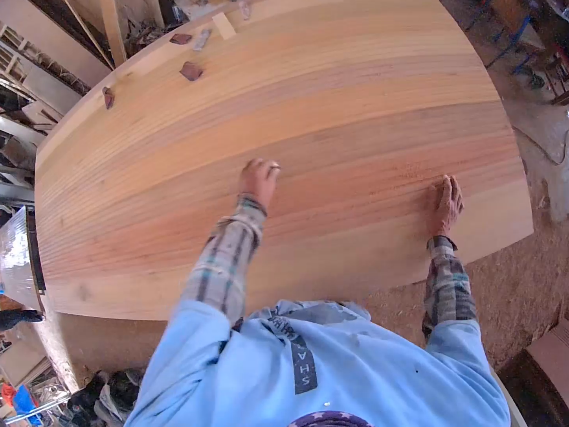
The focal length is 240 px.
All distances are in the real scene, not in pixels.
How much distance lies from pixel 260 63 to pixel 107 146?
658 mm

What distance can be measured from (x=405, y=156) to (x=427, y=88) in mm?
228

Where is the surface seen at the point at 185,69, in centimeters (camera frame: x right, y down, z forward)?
(-33.1, -48.7, 66.1)

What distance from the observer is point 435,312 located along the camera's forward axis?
0.368m

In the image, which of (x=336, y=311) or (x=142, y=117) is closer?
(x=336, y=311)

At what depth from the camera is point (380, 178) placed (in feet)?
1.806

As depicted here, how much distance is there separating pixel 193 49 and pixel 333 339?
36.12 inches

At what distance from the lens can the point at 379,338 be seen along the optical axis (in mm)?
279

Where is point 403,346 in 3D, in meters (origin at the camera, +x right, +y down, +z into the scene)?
(0.155, 0.172, 0.250)

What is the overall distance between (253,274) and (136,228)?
442 millimetres

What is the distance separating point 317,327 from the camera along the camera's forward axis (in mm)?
311

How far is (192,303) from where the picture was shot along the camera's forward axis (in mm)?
310

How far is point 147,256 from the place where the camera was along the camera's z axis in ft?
2.308

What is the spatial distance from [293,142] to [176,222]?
417 mm

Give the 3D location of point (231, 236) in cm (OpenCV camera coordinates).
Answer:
(-9.5, 4.2, 43.0)

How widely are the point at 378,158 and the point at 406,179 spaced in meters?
0.088

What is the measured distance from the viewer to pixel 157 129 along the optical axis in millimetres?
682

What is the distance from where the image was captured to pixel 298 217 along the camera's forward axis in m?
0.588

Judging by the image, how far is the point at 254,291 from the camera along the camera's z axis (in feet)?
2.109
